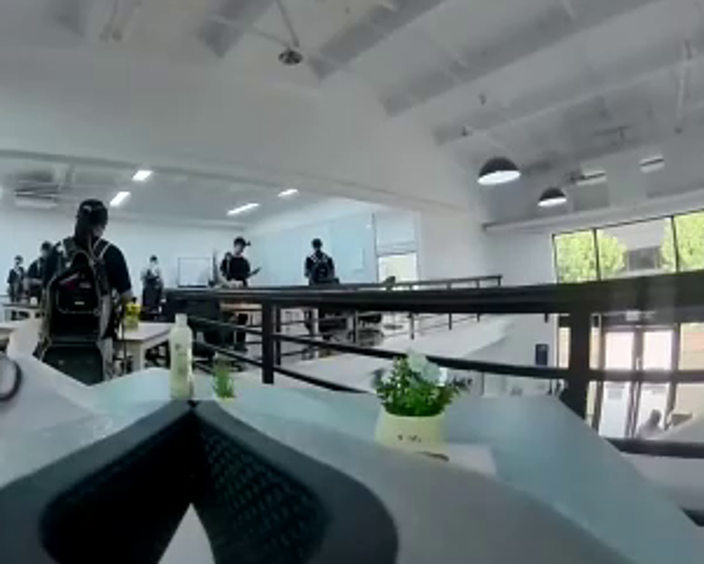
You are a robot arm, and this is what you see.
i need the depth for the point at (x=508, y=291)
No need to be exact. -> 41 inches
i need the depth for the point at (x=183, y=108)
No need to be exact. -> 115 inches
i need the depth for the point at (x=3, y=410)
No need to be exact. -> 4 inches
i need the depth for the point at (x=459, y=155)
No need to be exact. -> 245 inches
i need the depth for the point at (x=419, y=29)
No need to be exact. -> 137 inches
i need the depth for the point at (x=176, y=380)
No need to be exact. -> 32 inches
